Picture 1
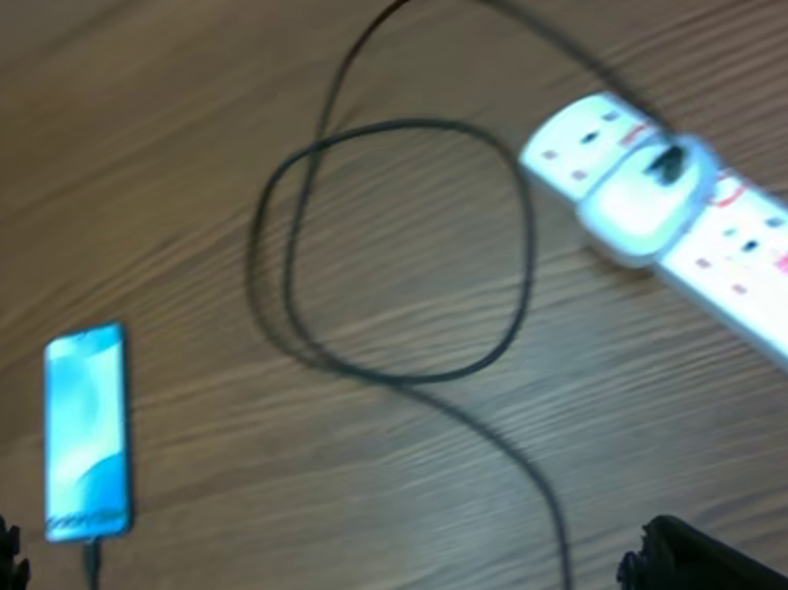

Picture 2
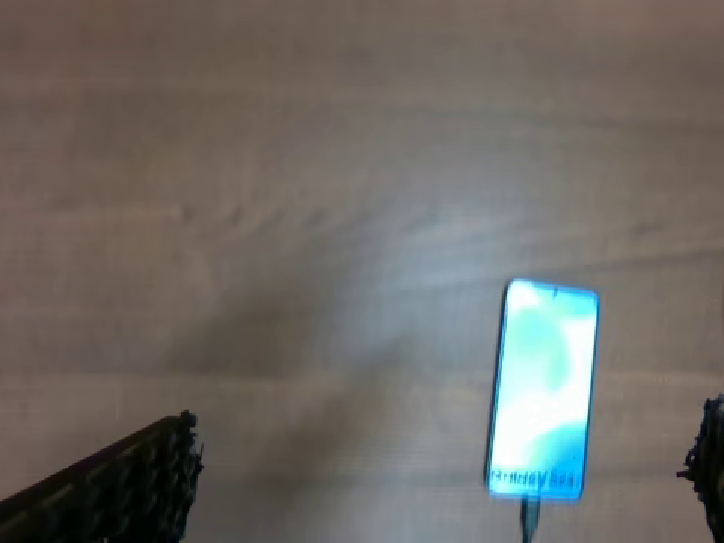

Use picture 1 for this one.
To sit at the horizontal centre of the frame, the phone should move right.
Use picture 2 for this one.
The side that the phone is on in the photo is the right.
